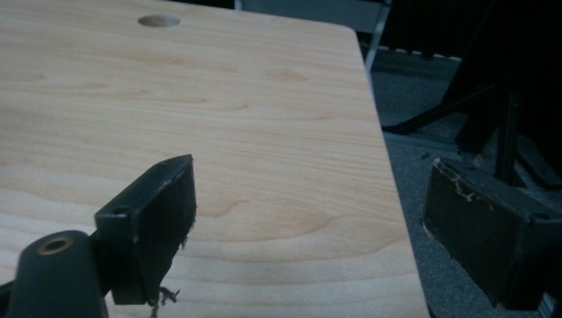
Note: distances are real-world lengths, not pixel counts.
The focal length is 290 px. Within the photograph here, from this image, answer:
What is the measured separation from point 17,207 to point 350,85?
257mm

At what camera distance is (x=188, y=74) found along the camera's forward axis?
10.18 inches

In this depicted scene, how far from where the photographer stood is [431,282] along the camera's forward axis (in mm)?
708

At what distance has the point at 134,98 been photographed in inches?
8.71

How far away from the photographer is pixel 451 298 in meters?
0.684

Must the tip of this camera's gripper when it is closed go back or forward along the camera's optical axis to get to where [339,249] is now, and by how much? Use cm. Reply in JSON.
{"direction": "forward", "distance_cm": 3.0}

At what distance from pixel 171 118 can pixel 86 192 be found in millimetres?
77

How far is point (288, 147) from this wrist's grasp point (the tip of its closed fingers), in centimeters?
8.5

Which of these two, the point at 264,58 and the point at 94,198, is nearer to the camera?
the point at 94,198

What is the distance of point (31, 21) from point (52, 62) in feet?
0.364

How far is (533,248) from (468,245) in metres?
0.015

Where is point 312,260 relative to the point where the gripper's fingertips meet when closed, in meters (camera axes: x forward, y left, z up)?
(0.024, -0.006, -0.041)

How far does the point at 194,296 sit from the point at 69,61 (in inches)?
9.86

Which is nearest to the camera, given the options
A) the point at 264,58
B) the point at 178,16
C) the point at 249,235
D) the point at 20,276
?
the point at 20,276

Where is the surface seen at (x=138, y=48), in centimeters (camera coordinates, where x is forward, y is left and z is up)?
(28.9, 14.3, 11.1)

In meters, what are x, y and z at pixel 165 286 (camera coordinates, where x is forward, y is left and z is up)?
(0.120, 0.048, -0.054)

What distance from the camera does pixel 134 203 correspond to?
0.066 meters

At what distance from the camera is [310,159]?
0.624 ft

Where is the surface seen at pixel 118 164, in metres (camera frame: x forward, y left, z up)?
(0.169, 0.095, -0.004)

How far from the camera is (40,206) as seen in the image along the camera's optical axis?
0.469 ft

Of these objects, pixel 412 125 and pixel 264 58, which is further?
pixel 412 125

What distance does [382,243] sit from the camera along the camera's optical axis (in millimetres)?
147

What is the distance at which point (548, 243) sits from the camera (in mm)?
62

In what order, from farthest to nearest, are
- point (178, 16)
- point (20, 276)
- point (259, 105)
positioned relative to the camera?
1. point (178, 16)
2. point (259, 105)
3. point (20, 276)

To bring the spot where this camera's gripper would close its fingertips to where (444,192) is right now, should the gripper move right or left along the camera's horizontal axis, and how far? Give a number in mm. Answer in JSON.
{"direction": "right", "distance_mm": 40}

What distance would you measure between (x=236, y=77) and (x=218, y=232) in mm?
165

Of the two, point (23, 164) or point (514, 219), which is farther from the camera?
point (23, 164)
